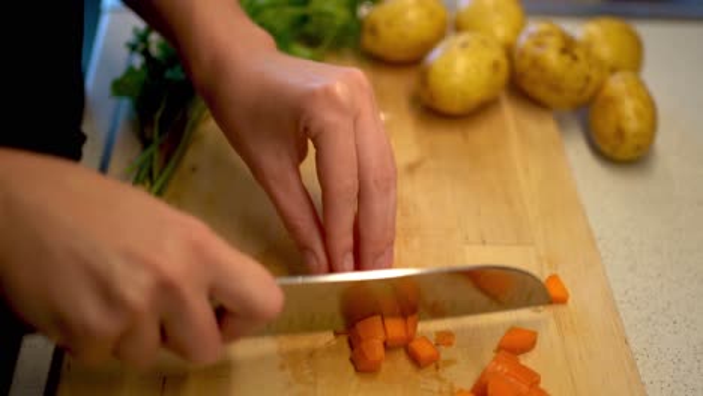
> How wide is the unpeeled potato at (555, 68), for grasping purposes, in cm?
I'd say 5.1cm.
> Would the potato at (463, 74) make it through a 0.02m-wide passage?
No.
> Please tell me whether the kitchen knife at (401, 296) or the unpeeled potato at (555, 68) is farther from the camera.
The unpeeled potato is deeper.
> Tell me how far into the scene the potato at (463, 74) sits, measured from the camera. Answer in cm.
66.6cm or so.
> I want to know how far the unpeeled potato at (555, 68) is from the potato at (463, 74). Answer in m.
0.067m
